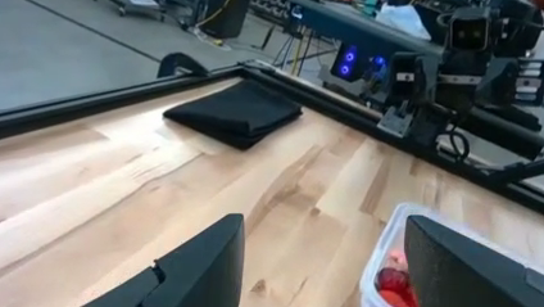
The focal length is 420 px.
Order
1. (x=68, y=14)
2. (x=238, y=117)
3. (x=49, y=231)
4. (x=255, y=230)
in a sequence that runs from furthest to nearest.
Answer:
(x=68, y=14)
(x=238, y=117)
(x=255, y=230)
(x=49, y=231)

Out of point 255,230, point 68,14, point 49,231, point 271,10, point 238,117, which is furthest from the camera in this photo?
point 271,10

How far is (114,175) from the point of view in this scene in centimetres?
40.7

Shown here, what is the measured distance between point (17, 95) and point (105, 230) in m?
2.316

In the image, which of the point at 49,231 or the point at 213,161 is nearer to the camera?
the point at 49,231

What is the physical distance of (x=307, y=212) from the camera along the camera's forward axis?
0.457 meters

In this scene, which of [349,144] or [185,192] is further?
[349,144]

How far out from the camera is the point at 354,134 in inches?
29.01

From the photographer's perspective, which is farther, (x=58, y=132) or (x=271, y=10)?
(x=271, y=10)

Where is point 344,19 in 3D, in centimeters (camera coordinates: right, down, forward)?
(19.7, -36.2, 112.5)

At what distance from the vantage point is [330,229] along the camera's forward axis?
1.448 ft

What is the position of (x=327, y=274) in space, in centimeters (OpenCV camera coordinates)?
(5.1, 11.0, 37.4)

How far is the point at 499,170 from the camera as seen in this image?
73.2 cm

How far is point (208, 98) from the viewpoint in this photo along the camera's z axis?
24.83 inches

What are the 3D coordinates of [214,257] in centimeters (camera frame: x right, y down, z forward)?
(-1.1, 2.0, 7.9)

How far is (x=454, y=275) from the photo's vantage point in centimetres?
7.9

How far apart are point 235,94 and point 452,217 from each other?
37.8 cm

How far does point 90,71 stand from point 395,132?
254.3 centimetres

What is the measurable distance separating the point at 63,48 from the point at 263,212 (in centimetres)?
306.3

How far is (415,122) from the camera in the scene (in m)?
0.749

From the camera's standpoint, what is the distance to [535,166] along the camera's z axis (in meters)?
0.718

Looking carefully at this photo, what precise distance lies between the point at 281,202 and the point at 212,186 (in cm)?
7.8

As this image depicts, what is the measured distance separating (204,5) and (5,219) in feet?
14.755
